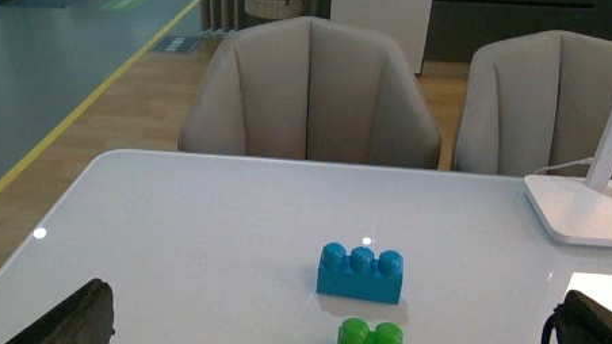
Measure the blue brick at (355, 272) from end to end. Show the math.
Actual size ≈ 9.2 cm
Edges: (318, 267), (401, 279)
Size in the image = √((401 − 318)² + (279 − 267)²) = 84 px
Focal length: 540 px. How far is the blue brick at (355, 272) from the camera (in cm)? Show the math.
Distance = focal length × actual size ÷ size in the image = 540 × 9.2 ÷ 84 = 59.1 cm
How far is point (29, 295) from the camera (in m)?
0.62
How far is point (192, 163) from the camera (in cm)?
90.5
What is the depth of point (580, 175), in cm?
95.7
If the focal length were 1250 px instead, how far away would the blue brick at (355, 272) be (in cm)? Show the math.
Distance = focal length × actual size ÷ size in the image = 1250 × 9.2 ÷ 84 = 136.9 cm
